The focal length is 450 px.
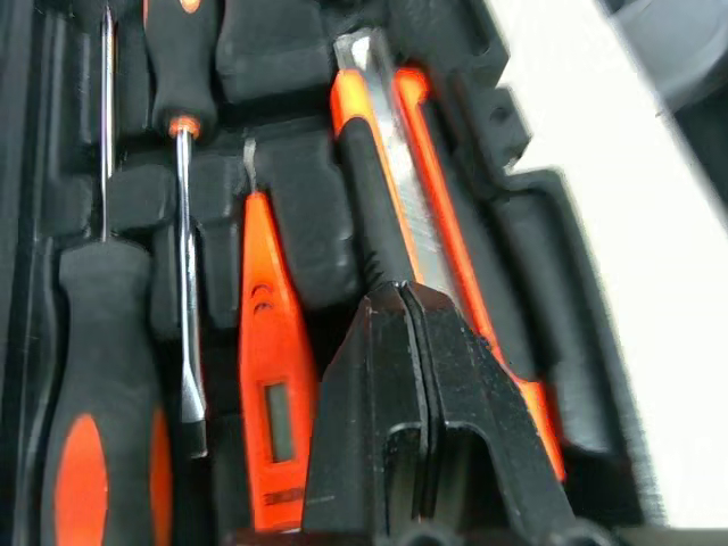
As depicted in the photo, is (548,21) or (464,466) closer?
(464,466)

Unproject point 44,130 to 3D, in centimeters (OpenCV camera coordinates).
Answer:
(-9.3, -4.2, 13.0)

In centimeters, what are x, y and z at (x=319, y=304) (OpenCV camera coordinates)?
(-1.1, 0.7, 11.3)

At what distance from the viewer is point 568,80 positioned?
154 millimetres

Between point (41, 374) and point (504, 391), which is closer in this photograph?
point (504, 391)

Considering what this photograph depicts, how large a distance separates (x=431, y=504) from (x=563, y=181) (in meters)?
0.084

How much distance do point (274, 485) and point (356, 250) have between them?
57mm

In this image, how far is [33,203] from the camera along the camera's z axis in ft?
0.395

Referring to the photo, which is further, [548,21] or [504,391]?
[548,21]

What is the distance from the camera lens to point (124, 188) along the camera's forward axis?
12.1cm

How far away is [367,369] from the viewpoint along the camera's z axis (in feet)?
0.214

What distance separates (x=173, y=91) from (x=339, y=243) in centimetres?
7.0

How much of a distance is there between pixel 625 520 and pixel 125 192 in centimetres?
14.0

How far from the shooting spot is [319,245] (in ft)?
0.373

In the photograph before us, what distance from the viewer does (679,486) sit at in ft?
0.362

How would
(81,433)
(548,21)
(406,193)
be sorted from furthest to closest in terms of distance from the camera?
1. (548,21)
2. (406,193)
3. (81,433)

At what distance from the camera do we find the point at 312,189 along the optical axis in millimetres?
118

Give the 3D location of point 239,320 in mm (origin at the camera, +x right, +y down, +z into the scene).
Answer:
(-31, 11, 113)

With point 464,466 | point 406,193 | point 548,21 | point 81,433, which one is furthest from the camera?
point 548,21

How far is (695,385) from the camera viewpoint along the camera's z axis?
11.8 cm

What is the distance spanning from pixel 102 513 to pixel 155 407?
0.91 inches

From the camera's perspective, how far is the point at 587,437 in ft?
0.312
